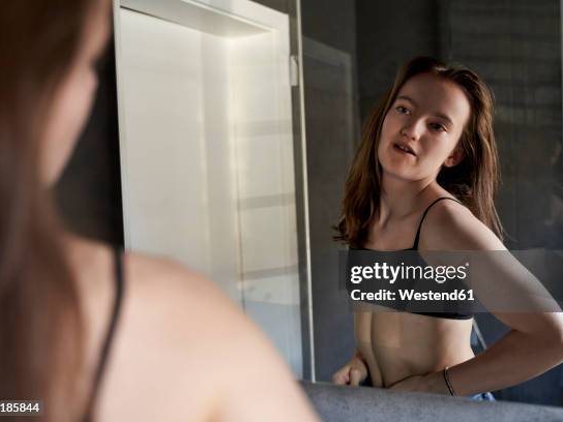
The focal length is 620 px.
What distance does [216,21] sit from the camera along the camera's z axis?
2.15 m

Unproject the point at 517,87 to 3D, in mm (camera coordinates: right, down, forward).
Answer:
(633, -331, 1670)

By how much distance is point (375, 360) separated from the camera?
1.95 metres

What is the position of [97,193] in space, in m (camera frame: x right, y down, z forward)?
(-0.63, -0.06, 2.15)

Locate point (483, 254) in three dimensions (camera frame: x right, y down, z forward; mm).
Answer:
(575, 125, 1773)

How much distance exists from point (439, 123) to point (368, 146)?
0.73 feet

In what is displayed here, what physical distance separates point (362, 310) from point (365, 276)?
108 millimetres

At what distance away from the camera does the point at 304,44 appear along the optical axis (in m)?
1.97

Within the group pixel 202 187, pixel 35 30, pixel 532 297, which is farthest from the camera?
pixel 202 187

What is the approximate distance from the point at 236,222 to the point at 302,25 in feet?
2.31

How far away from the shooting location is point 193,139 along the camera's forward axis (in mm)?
2234

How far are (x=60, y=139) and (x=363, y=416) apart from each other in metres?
1.84

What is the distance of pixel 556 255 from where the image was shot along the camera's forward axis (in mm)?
1687

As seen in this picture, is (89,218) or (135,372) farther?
(89,218)

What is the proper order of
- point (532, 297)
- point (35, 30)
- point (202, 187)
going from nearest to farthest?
point (35, 30) < point (532, 297) < point (202, 187)

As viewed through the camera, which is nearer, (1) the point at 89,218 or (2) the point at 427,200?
(2) the point at 427,200

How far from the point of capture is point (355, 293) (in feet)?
6.40

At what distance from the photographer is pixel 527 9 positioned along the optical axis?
5.42ft

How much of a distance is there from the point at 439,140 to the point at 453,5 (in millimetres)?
372

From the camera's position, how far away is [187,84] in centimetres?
221

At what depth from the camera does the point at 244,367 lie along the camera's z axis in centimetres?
45

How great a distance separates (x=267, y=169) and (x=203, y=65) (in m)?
0.44
